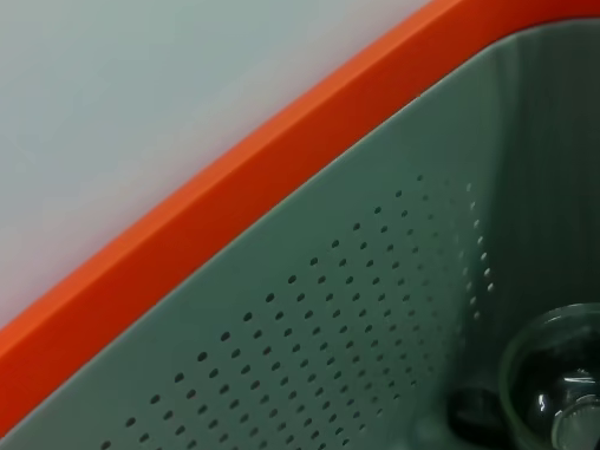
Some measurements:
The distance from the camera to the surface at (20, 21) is 17.2 centimetres.
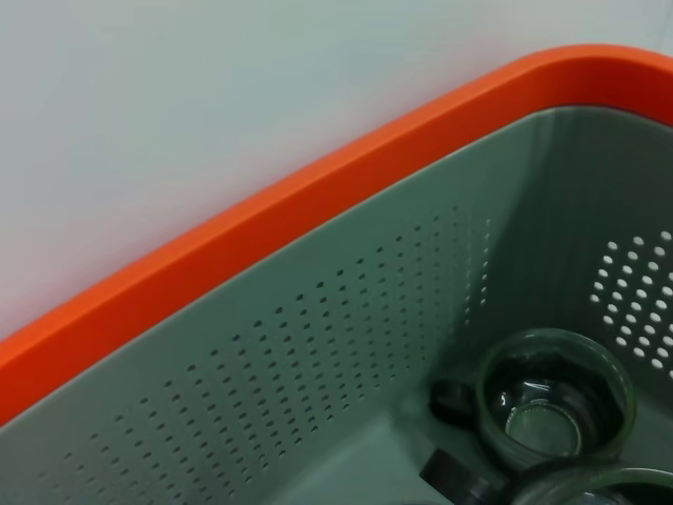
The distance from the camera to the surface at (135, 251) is 21.5 centimetres.
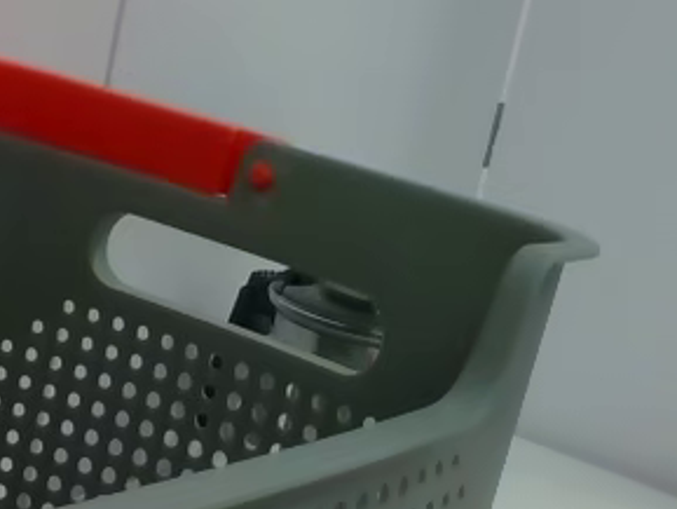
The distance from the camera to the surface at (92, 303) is 48.2 centimetres.
